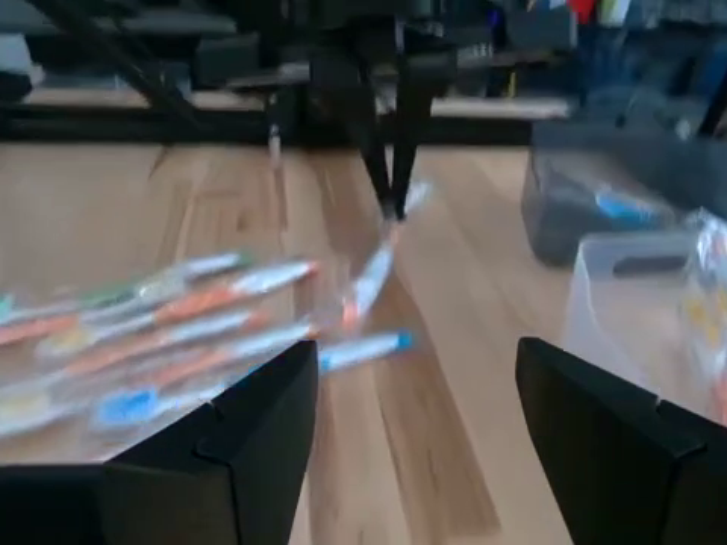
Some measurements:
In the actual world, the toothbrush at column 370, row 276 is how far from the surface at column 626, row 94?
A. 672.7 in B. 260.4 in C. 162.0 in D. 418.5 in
C. 162.0 in
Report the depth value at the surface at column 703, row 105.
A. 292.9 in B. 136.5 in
B. 136.5 in
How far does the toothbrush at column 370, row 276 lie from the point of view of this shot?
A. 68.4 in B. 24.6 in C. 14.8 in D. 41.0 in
C. 14.8 in
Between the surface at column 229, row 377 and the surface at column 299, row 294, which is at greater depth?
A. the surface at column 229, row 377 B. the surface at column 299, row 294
B. the surface at column 299, row 294
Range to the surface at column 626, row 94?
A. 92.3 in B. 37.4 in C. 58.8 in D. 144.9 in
D. 144.9 in
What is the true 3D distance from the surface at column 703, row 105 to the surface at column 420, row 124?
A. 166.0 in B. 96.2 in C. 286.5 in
A. 166.0 in
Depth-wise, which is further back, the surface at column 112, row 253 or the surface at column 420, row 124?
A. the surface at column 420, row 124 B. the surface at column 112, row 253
B. the surface at column 112, row 253
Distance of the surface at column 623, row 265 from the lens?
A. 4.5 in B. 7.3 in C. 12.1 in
C. 12.1 in
